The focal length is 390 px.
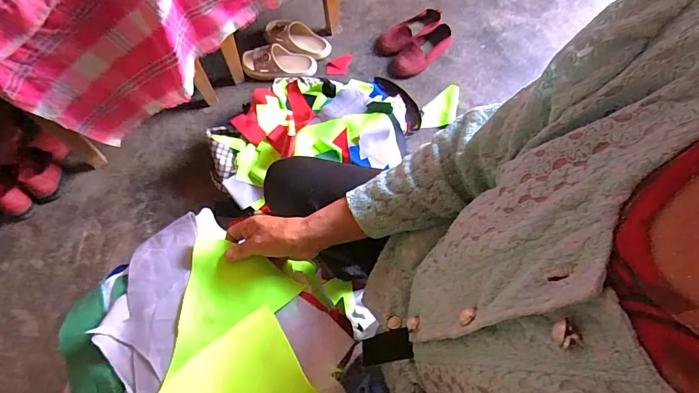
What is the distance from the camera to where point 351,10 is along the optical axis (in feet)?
4.194

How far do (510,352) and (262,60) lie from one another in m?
1.080

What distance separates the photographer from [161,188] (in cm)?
101.2

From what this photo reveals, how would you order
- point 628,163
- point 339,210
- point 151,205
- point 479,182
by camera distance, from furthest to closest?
point 151,205 > point 339,210 > point 479,182 > point 628,163

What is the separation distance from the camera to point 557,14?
126.7 centimetres

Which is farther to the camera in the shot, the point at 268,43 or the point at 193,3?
the point at 268,43

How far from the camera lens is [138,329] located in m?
0.445

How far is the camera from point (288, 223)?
1.512ft

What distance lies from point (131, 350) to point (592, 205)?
468 millimetres

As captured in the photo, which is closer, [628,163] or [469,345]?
[628,163]

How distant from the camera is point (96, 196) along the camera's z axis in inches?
40.80

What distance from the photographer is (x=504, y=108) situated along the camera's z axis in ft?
1.208

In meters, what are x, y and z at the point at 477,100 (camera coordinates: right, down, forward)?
(0.377, -0.282, 1.149)

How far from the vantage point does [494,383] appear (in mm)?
261

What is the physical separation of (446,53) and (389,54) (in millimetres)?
171

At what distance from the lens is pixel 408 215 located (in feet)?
1.488

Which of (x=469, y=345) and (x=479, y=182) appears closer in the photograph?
(x=469, y=345)

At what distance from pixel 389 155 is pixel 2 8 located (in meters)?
0.783

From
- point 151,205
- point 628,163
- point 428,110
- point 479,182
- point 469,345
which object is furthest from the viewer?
point 428,110

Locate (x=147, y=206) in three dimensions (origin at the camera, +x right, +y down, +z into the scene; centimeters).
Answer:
(-51.4, 2.6, 99.3)

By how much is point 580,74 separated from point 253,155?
82.3 centimetres

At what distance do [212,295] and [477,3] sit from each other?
4.120ft

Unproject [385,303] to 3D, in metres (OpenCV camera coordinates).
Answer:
(0.043, 0.127, 0.465)
